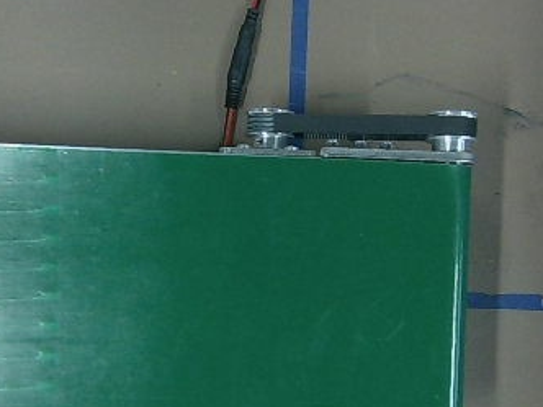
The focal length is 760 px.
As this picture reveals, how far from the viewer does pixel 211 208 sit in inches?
15.29

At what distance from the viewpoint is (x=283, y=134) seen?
1.362ft

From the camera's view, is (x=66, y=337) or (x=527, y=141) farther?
(x=527, y=141)

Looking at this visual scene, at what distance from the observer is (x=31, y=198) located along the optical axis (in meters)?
0.39

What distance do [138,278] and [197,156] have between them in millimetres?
69

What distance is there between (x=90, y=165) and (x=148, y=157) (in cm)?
2.9

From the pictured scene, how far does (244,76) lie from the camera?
0.45 metres

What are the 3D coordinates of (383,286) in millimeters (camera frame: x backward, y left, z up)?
(-389, -58, -43)

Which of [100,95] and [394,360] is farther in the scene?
[100,95]

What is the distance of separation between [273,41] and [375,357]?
0.646ft

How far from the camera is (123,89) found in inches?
17.94

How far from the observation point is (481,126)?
458 millimetres

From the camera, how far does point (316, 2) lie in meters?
0.46

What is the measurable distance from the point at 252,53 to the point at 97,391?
0.21m

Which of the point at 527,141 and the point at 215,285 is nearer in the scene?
the point at 215,285

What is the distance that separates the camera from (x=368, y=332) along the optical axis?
0.39 m

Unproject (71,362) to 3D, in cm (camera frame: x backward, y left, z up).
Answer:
(-38.3, 10.1, -8.0)

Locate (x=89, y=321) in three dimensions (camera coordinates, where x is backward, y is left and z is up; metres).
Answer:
(-0.384, 0.092, -0.060)

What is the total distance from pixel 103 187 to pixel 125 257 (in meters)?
0.04

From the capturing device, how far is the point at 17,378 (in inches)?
15.01

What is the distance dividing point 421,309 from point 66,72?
0.813 ft
